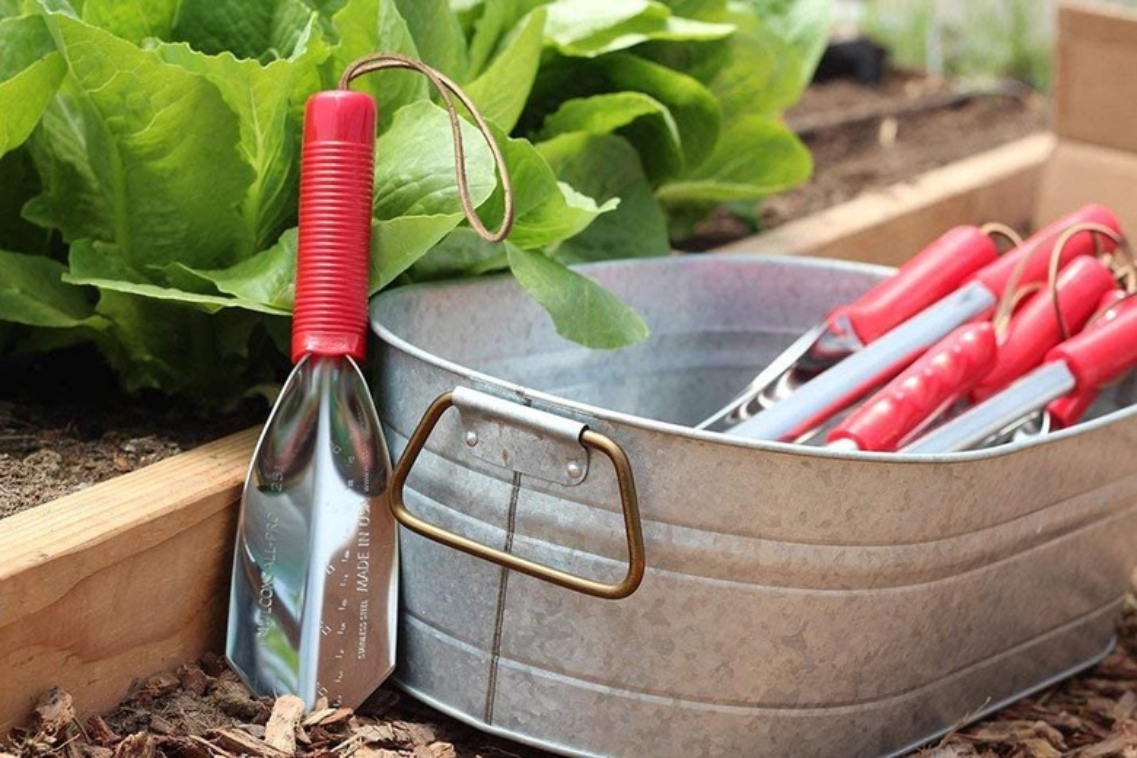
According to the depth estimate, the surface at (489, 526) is 115.5 cm from the camera.
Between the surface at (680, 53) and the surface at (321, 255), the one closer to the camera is the surface at (321, 255).
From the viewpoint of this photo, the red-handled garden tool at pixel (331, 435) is 118.9 cm away.
